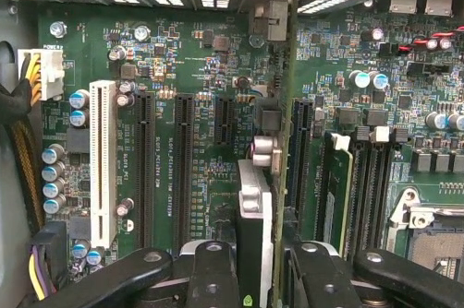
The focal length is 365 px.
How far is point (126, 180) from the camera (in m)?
0.197
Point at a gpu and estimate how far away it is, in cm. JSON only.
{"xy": [255, 223], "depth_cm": 12.2}
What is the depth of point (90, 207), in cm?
19.9
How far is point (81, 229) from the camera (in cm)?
19.7
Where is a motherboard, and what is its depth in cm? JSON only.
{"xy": [173, 57], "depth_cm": 18.9}
